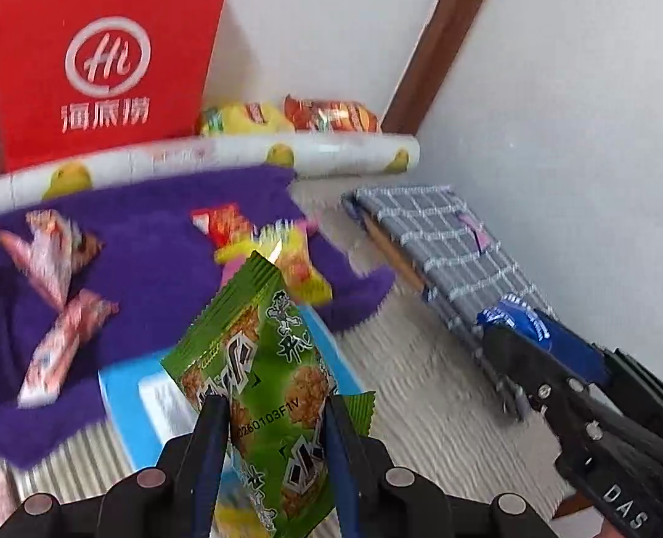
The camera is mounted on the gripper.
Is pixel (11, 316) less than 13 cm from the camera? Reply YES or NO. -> NO
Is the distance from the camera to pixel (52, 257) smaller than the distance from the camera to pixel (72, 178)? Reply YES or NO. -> YES
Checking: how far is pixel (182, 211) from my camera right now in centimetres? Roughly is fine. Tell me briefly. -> About 37 cm.
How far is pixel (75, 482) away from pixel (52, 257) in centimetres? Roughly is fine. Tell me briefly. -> approx 17 cm
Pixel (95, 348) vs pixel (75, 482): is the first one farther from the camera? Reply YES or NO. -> YES
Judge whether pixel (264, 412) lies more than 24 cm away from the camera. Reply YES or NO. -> NO
